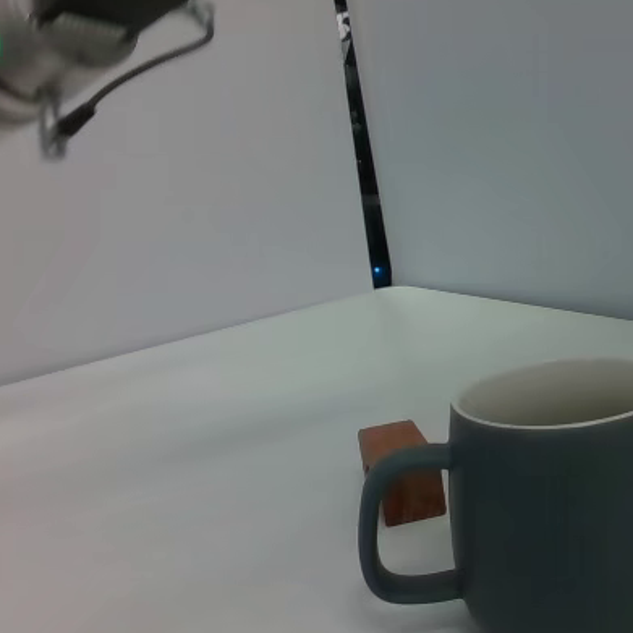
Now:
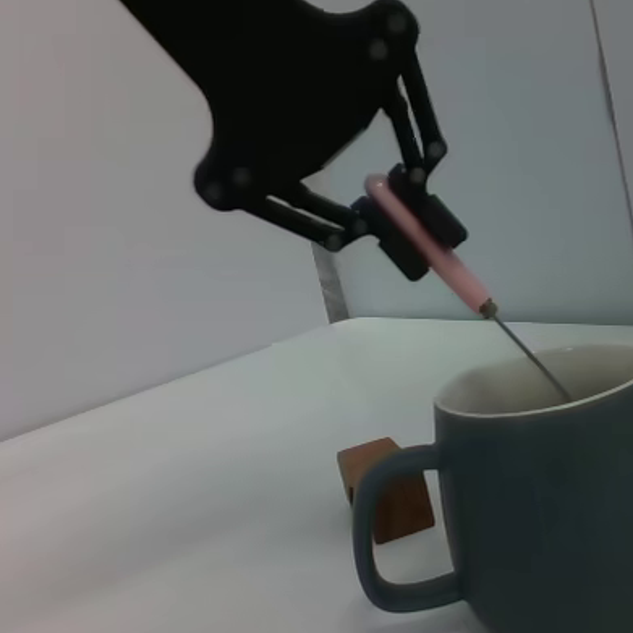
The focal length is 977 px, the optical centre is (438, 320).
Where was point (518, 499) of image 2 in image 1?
[524, 511]
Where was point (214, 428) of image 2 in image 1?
[248, 386]
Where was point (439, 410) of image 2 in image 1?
[455, 412]
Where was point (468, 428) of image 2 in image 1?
[481, 434]
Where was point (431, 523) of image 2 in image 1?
[443, 512]
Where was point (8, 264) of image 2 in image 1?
[66, 204]
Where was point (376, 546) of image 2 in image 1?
[383, 533]
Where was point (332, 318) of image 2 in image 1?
[377, 283]
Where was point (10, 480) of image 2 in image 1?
[48, 416]
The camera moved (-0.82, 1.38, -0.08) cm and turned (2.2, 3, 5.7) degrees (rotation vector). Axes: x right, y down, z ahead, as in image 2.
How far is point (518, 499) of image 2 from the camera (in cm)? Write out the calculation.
In image 1: (524, 511)
Lens distortion: small
With the camera's turn undone = (524, 511) rotated by (-2.2, -3, -5.7) degrees = (494, 542)
Parallax in y = 542 - 499 = 43 px
Pixels from centre = 542 - 320 = 222 px
Depth = (focal length * move down - pixels from centre * move ahead) / parallax = (977 * 1.38 - 222 * (-0.08)) / 43 = (1348.26 - (-17.76)) / 43 = 1366.02 / 43 = 31.8 cm
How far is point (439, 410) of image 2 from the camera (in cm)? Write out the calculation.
In image 1: (455, 412)
Lens distortion: small
With the camera's turn undone = (455, 412) rotated by (-2.2, -3, -5.7) degrees = (415, 450)
Parallax in y = 450 - 410 = 40 px
Pixels from centre = 450 - 320 = 130 px
Depth = (focal length * move down - pixels from centre * move ahead) / parallax = (977 * 1.38 - 130 * (-0.08)) / 40 = (1348.26 - (-10.4)) / 40 = 1358.66 / 40 = 34.0 cm
